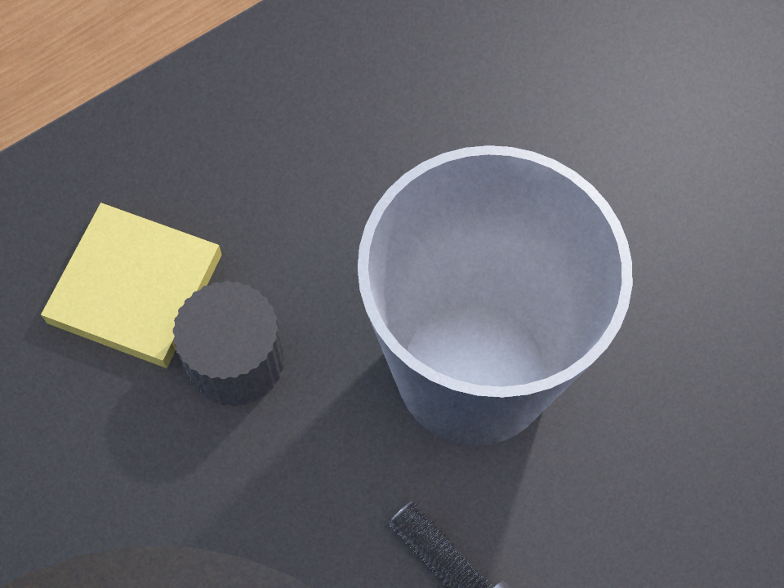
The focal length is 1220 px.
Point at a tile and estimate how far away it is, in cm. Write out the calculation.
Position in the image: (130, 283)
Endpoints: (102, 344), (160, 224)
Apparent span = sqrt((160 - 102)^2 + (344 - 224)^2) = 133 px
Physical span ≈ 4.8 cm
Distance from the camera = focal length * physical span / apparent span = 1220 * 4.8 / 133 = 44.0 cm
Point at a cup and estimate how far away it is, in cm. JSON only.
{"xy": [492, 287], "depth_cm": 42.3}
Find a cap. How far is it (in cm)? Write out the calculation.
Position in the image: (229, 343)
Endpoints: (209, 286), (250, 401)
Apparent span = sqrt((250 - 209)^2 + (401 - 286)^2) = 122 px
Physical span ≈ 4.3 cm
Distance from the camera = focal length * physical span / apparent span = 1220 * 4.3 / 122 = 43.0 cm
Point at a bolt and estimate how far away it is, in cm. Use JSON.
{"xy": [436, 550], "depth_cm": 38.9}
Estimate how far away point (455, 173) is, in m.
0.363
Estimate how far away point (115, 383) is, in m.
0.425
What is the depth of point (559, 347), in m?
0.406
